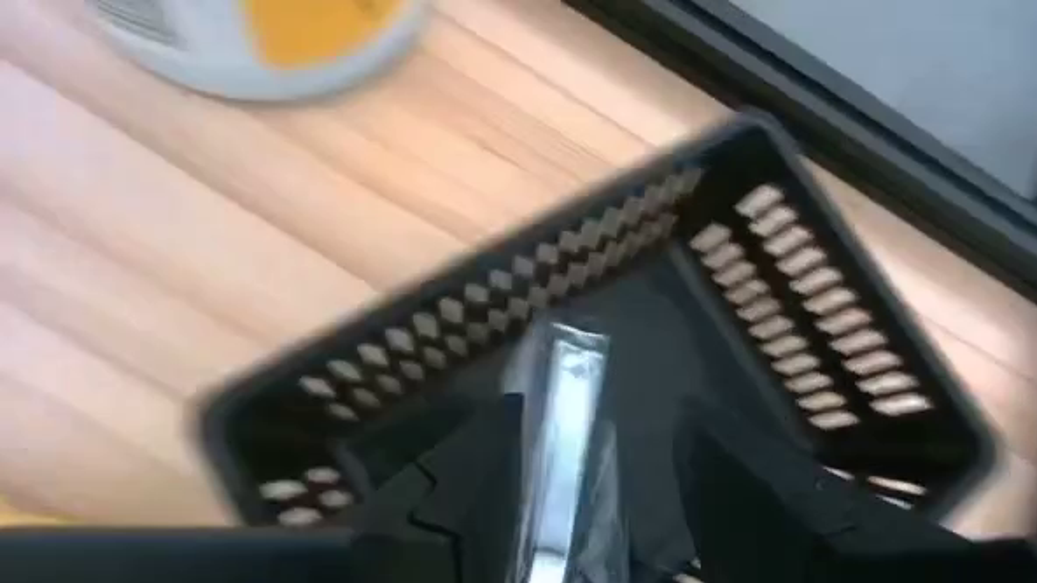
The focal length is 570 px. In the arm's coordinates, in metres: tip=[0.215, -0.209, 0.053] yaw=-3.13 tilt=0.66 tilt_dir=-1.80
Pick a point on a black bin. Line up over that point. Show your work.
Black bin: at (790, 263)
Where the gripper would land: (562, 434)
Gap right in the picture ≈ 0.066 m
Gap up in the picture ≈ 0.050 m
Picture right, in the arm's axes = (cos(yaw), sin(yaw)) = (cos(-3.13), sin(-3.13)) = (-1.000, -0.012)
Picture up, in the arm's axes = (-sin(yaw), cos(yaw)) = (0.012, -1.000)
Move = gap right × picture right + gap up × picture up = 0.066 × (-1.000, -0.012) + 0.050 × (0.012, -1.000) = (-0.065, -0.051) m
New position = tip + move = (0.215, -0.209) + (-0.065, -0.051) = (0.150, -0.260) m
Length of the move = √((-0.065)² + (-0.051)²) = 0.083 m
Lined up already (within 0.02 m)? 0.083 ≥ 0.02, so no
